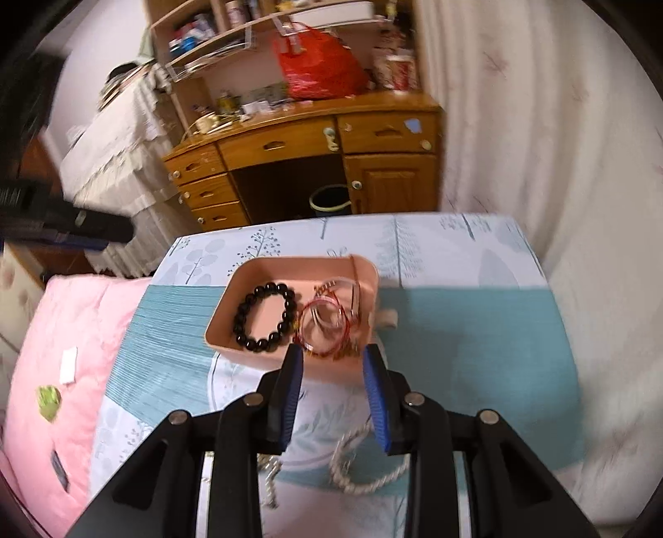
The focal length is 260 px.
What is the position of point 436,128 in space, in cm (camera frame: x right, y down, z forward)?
(34.4, -51.7, 66.9)

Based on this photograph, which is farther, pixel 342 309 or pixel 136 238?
pixel 136 238

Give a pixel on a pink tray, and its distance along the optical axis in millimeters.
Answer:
(220,323), 273 millimeters

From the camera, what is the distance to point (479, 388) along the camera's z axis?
205 mm

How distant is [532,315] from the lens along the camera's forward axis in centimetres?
23.4

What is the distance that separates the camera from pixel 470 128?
1.319 ft

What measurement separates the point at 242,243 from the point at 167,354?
22.0 cm

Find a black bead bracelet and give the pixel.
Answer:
(265, 317)

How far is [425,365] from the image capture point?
9.20 inches

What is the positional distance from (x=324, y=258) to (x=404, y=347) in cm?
13.1

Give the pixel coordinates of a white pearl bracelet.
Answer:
(365, 468)

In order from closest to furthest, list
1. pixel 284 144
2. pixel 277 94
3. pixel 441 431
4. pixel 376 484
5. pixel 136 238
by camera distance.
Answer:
pixel 441 431 < pixel 376 484 < pixel 284 144 < pixel 277 94 < pixel 136 238

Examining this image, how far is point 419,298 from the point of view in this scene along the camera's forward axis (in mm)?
284

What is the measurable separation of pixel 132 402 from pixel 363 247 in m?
0.41

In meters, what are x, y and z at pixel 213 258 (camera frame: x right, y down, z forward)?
(-0.206, -0.046, 0.402)

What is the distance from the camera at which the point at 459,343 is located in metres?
0.24

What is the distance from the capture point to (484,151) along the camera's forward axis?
1.375 feet

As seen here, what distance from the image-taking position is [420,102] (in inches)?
25.82

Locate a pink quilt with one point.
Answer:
(54, 373)

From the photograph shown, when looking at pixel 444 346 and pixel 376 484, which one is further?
pixel 444 346

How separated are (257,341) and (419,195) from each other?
850 mm
